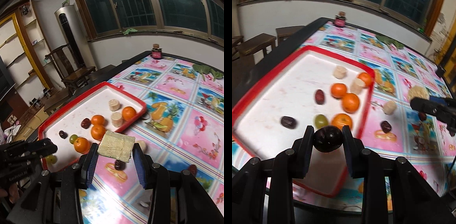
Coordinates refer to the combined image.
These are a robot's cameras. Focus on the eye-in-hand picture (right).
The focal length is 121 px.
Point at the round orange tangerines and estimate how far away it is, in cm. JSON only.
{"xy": [350, 103], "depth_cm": 21.0}
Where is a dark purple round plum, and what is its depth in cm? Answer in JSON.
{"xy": [327, 143], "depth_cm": 10.3}
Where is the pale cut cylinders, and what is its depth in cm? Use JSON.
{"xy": [340, 71], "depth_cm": 27.1}
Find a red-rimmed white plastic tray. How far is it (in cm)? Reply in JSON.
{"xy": [286, 87], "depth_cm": 24.6}
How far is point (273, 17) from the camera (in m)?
1.22
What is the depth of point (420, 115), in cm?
25.1
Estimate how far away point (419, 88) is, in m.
0.14
